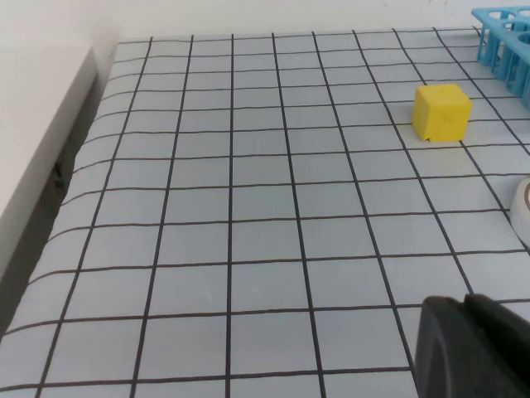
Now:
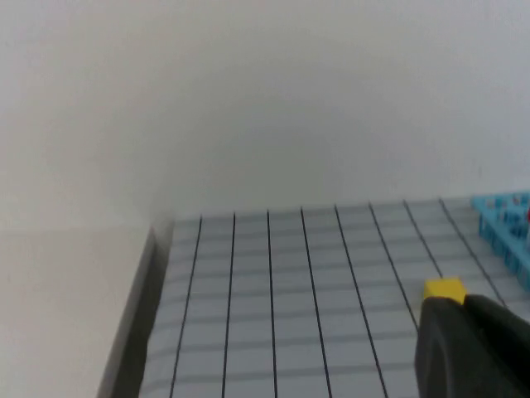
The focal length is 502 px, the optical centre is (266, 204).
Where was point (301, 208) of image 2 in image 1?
[273, 34]
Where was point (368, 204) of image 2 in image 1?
[351, 31]
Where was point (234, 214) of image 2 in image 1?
[192, 35]
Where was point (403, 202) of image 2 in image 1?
[392, 30]
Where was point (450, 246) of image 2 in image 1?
[444, 68]
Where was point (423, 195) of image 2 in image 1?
[415, 21]
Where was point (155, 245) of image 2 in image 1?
[97, 72]
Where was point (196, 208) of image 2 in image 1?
[146, 25]
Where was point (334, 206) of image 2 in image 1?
[312, 32]
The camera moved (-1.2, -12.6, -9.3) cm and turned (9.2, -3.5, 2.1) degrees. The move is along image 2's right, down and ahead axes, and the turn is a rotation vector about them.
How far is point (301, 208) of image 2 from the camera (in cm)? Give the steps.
Same point in image 1: (273, 34)
Lens distortion: small
Without the rotation = (273, 34) rotated by (-9.2, 3.5, -2.1) degrees = (298, 119)
Parallax in y = 119 - 208 = -89 px
Pixels from centre = 119 - 204 = -85 px
Depth = (focal length * move down - pixels from centre * move ahead) / parallax = (502 * (-12.6) - (-85) * (-9.3)) / (-89) = (-6325.2 - 790.5) / (-89) = -7115.7 / (-89) = 80.0 cm
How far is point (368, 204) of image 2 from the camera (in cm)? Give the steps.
Same point in image 1: (351, 31)
Lens distortion: small
Without the rotation = (351, 31) rotated by (-9.2, 3.5, -2.1) degrees = (374, 112)
Parallax in y = 112 - 204 = -92 px
Pixels from centre = 112 - 204 = -92 px
Depth = (focal length * move down - pixels from centre * move ahead) / parallax = (502 * (-12.6) - (-92) * (-9.3)) / (-92) = (-6325.2 - 855.6) / (-92) = -7180.8 / (-92) = 78.1 cm
